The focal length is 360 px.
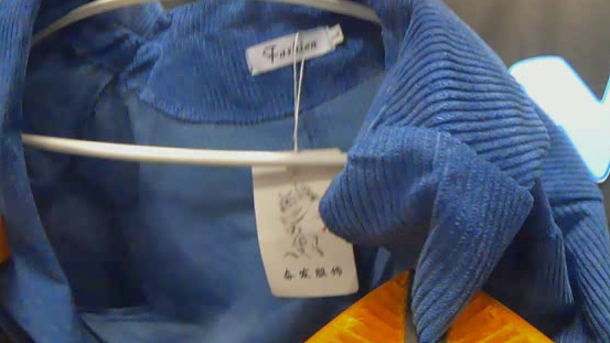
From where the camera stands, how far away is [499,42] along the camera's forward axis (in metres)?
0.606

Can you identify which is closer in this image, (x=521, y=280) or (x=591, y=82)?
(x=521, y=280)

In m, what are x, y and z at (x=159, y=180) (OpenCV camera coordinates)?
(-0.089, 0.009, 0.202)

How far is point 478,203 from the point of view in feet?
0.290

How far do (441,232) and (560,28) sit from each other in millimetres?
729

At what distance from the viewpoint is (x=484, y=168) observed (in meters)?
0.088

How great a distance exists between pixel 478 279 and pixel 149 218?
0.179 meters

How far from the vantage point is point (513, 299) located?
0.108 m

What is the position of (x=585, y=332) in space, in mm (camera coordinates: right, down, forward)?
(89, 73, 85)

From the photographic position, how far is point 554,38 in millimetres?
533

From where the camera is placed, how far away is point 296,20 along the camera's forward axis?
0.175m

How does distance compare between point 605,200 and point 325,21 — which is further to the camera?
point 605,200

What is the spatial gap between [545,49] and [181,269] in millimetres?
734

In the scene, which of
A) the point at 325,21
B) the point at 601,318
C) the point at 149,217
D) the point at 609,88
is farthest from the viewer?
the point at 609,88

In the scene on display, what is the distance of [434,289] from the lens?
0.097 meters

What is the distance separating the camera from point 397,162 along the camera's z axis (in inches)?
3.85

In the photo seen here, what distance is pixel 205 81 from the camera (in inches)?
7.66

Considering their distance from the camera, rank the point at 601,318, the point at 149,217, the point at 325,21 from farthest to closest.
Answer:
the point at 149,217, the point at 325,21, the point at 601,318

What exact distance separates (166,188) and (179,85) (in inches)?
2.63

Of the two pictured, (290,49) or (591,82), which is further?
(591,82)

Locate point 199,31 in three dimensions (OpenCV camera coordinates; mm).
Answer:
(-69, -89, 192)

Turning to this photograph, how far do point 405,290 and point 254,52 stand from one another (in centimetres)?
15.2

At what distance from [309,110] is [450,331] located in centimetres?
13.3
